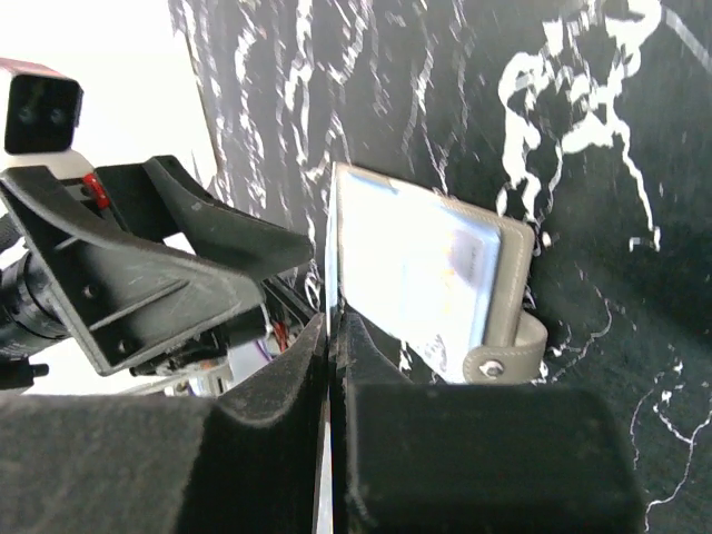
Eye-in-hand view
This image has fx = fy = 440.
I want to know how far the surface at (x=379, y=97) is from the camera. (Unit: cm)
25.5 cm

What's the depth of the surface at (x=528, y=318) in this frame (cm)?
20.0 cm

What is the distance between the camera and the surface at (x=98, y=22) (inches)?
21.8 in

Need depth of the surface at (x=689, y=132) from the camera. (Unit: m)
0.134 m

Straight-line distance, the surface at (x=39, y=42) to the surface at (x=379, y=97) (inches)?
20.5 in

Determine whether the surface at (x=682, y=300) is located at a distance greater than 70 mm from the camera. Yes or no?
yes

